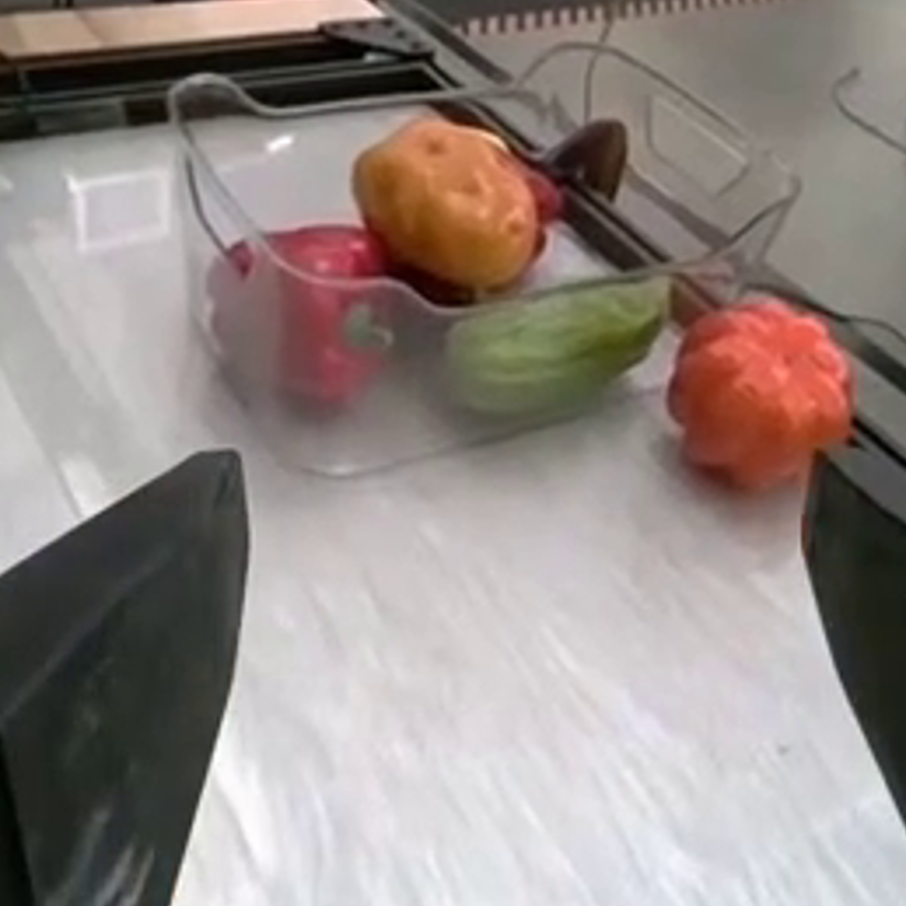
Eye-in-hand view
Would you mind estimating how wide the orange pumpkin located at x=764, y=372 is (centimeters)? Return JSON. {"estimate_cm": 7.4}
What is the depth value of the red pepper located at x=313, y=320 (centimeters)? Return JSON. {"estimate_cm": 42.9}
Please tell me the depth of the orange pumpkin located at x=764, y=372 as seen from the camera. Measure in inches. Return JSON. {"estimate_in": 18.6}
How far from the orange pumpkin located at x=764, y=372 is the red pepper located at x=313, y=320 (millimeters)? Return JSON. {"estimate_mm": 190}
